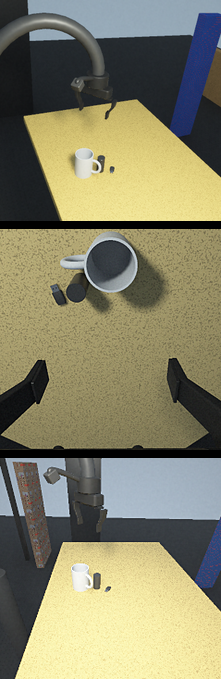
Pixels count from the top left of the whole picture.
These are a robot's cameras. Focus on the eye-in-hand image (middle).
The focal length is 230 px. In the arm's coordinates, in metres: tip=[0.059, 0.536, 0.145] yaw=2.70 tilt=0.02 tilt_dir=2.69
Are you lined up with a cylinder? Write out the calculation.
Cylinder: at (77, 288)
Spot straight below the gripper: (109, 283)
Error right in the image: about -0.044 m
Error up in the image: about 0.013 m, after correcting for the viewing angle (in raw pixels, the point is below the landing spot)
Image right, in the arm's axes = (cos(yaw), sin(yaw)) = (cos(2.70), sin(2.70)) = (-0.904, 0.427)
Image up, in the arm's axes = (-sin(yaw), cos(yaw)) = (-0.427, -0.904)
Move = error right * image right + error up * image up = -0.044 * (-0.904, 0.427) + 0.013 * (-0.427, -0.904) = (0.034, -0.031) m
Goal = tip + move = (0.059, 0.536) + (0.034, -0.031) = (0.093, 0.505) m
Distance to move = sqrt(0.034^2 + (-0.031)^2) = 0.046 m
Lined up (within 0.02 m)? 0.046 >= 0.02, so no
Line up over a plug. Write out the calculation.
Plug: at (57, 294)
Spot straight below the gripper: (109, 283)
Error right in the image: about -0.087 m
Error up in the image: about -0.015 m
Image right, in the arm's axes = (cos(yaw), sin(yaw)) = (cos(2.70), sin(2.70)) = (-0.904, 0.427)
Image up, in the arm's axes = (-sin(yaw), cos(yaw)) = (-0.427, -0.904)
Move = error right * image right + error up * image up = -0.087 * (-0.904, 0.427) + (-0.015) * (-0.427, -0.904) = (0.085, -0.024) m
Goal = tip + move = (0.059, 0.536) + (0.085, -0.024) = (0.144, 0.512) m
Distance to move = sqrt(0.085^2 + (-0.024)^2) = 0.088 m
Already lined up (within 0.02 m)? 0.088 >= 0.02, so no
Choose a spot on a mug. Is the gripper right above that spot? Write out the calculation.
Mug: at (106, 263)
Spot straight below the gripper: (109, 283)
Error right in the image: about -0.004 m
Error up in the image: about 0.034 m
Image right, in the arm's axes = (cos(yaw), sin(yaw)) = (cos(2.70), sin(2.70)) = (-0.904, 0.427)
Image up, in the arm's axes = (-sin(yaw), cos(yaw)) = (-0.427, -0.904)
Move = error right * image right + error up * image up = -0.004 * (-0.904, 0.427) + 0.034 * (-0.427, -0.904) = (-0.011, -0.032) m
Goal = tip + move = (0.059, 0.536) + (-0.011, -0.032) = (0.048, 0.504) m
Distance to move = sqrt((-0.011)^2 + (-0.032)^2) = 0.034 m
Lined up (within 0.02 m)? 0.034 >= 0.02, so no
